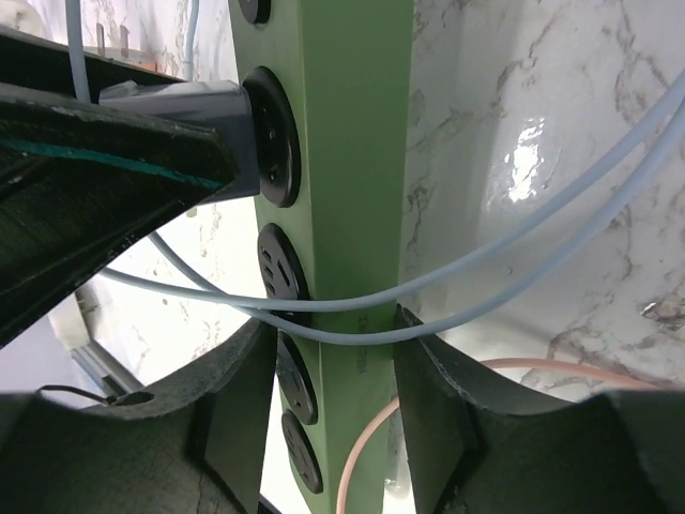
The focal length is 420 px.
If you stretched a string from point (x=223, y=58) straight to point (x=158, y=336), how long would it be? 275 mm
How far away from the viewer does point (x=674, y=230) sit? 100 mm
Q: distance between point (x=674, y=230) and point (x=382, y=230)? 71 mm
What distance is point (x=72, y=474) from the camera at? 41 mm
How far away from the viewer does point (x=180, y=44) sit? 224 mm
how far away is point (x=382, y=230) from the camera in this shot 110 mm
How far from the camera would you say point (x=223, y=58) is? 202 mm
